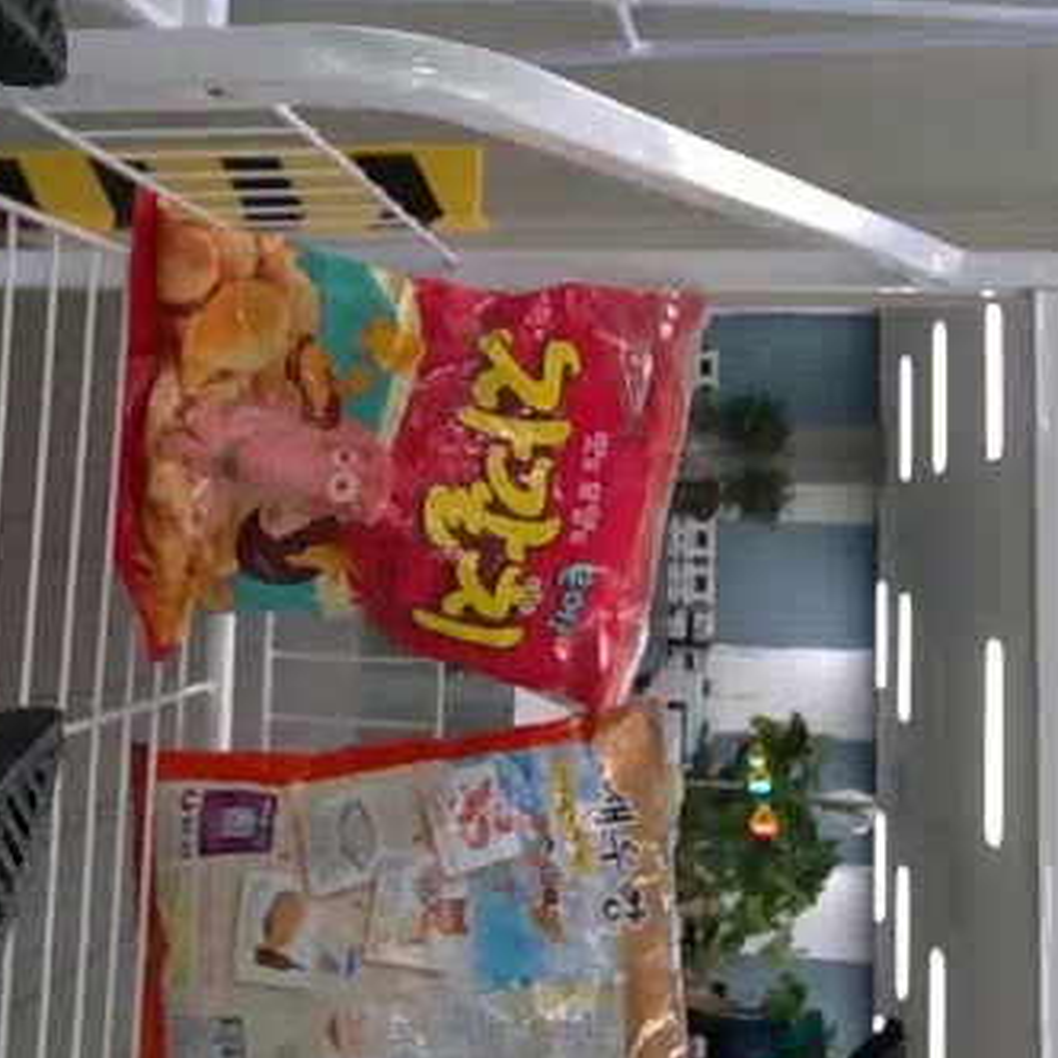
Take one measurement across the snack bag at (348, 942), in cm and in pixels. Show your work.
Actual size ≈ 20.0 cm
Endpoints: (149, 950), (676, 931)
Apparent size = √((676 − 149)² + (950 − 931)²) = 527 px
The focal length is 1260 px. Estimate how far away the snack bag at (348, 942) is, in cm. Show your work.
Distance from the camera = focal length × actual size / apparent size = 1260 × 20.0 / 527 = 47.8 cm
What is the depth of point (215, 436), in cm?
44.7
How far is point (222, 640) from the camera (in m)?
0.539
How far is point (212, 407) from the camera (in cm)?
44.9
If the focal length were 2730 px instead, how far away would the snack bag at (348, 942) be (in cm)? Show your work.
Distance from the camera = focal length × actual size / apparent size = 2730 × 20.0 / 527 = 103.6 cm
